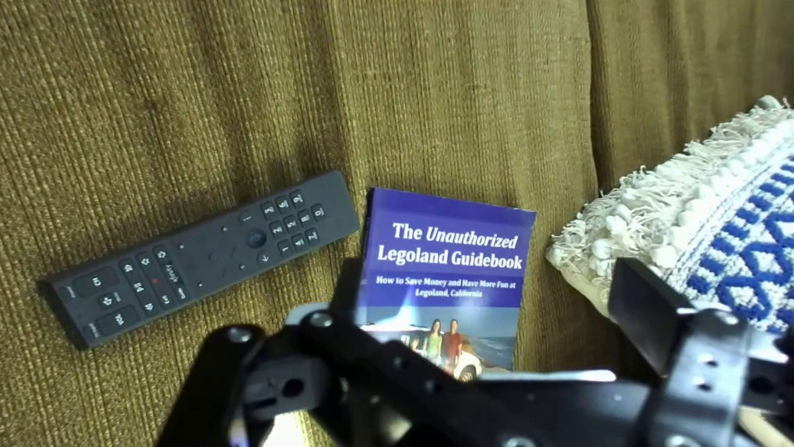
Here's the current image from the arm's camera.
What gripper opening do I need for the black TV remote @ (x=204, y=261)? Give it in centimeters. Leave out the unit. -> 4.3
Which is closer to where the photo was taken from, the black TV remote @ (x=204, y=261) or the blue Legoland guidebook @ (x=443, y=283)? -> black TV remote
